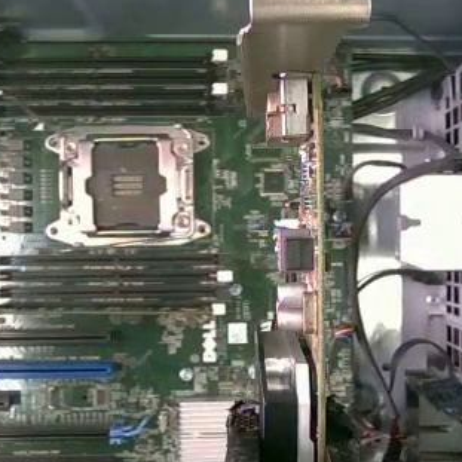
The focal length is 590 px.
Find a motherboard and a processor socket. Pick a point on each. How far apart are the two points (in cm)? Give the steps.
Motherboard: pixel (101, 232), depth ≈ 36.9 cm
Processor socket: pixel (127, 177), depth ≈ 36.9 cm
Offset in the image plane ≈ 3.8 cm
Depth offset = 36.9 − 36.9 = 0.0 cm
Straight-line distance = √(offset in the image plane² + depth offset²) = √(3.8² + 0.0²) = 3.8 cm
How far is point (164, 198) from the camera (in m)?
0.367
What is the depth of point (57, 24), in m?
0.351
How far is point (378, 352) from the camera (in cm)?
39.0
